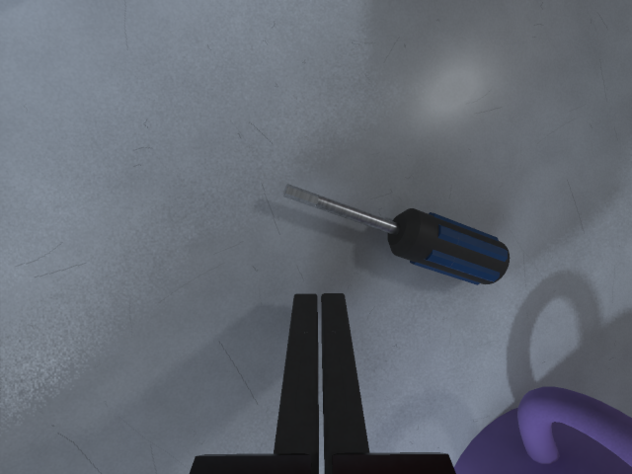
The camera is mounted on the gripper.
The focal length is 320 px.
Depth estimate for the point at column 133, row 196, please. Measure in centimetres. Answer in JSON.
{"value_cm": 9.2}
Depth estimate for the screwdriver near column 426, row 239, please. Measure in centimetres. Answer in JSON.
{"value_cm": 9.9}
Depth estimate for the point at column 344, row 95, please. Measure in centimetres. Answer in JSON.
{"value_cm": 10.6}
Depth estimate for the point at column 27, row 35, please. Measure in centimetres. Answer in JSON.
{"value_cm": 8.3}
